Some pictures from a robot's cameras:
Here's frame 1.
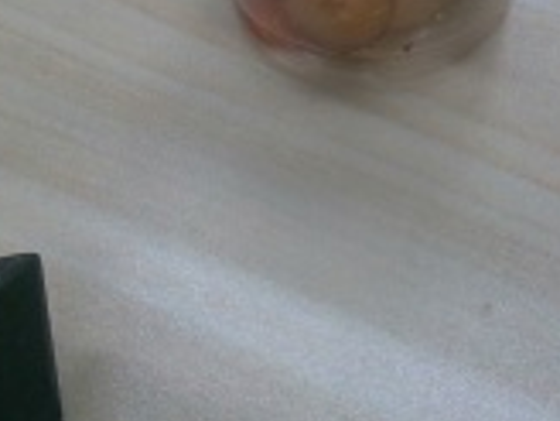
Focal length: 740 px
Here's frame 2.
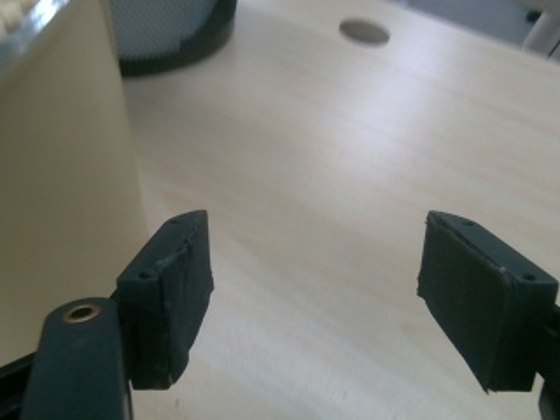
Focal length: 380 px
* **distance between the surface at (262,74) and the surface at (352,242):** 0.159m
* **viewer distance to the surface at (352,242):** 0.211m
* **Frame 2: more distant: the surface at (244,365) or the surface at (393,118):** the surface at (393,118)
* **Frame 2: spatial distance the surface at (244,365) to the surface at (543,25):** 1.684m
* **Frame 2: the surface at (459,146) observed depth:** 0.272m
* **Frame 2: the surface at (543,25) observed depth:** 1.345m
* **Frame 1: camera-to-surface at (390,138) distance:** 0.115m
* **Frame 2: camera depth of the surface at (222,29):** 0.300m
